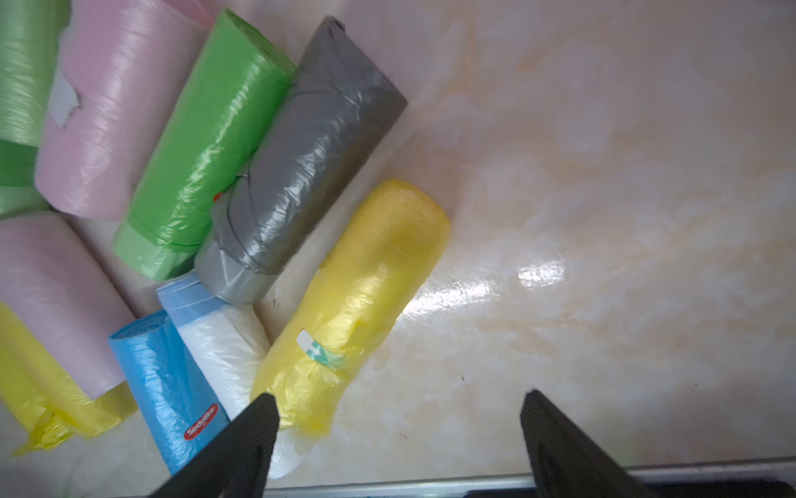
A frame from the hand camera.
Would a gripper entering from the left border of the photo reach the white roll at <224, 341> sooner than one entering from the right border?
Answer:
yes
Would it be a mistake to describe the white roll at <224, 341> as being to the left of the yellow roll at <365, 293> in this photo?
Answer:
no
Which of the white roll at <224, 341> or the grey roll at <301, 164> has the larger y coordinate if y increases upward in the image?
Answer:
the grey roll
